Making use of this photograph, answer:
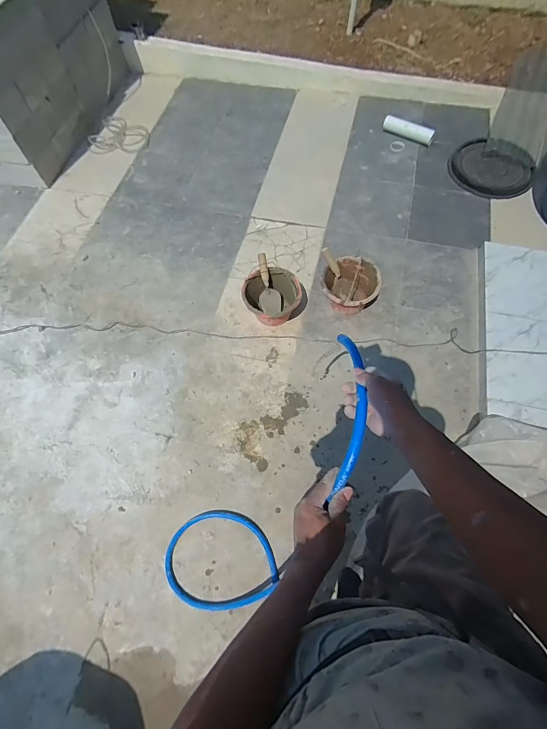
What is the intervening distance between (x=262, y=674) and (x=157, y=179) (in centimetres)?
221.5

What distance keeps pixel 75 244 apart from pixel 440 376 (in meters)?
1.837

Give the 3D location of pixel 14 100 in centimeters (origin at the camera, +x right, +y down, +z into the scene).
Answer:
(-121.7, -124.1, 172.1)

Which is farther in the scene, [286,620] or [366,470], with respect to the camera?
[366,470]

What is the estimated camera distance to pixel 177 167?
6.754 feet

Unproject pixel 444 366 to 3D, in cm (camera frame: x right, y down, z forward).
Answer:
(71.2, 0.7, 152.4)

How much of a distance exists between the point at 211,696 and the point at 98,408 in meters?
1.331

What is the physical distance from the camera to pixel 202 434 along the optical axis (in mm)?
1424

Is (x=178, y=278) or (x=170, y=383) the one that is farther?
(x=178, y=278)

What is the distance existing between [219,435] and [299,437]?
307 millimetres

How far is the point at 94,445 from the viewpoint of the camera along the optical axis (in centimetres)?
142.4

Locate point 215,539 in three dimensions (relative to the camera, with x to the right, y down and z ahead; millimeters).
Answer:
(-198, 598, 1254)

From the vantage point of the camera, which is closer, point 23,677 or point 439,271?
point 23,677

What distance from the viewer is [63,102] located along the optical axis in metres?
1.991

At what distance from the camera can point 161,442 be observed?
1.409m

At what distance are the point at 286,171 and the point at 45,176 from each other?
1.297m

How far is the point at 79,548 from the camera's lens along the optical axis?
1267 mm

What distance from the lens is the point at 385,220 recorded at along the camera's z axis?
189.9 centimetres

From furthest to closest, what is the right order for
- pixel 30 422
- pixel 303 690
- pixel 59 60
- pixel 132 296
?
pixel 59 60 > pixel 132 296 > pixel 30 422 > pixel 303 690

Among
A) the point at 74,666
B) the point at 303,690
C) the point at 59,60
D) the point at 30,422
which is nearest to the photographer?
the point at 303,690

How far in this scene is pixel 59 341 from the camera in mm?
1613

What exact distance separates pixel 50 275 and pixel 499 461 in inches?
81.69

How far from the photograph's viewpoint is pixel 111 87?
2.198 metres
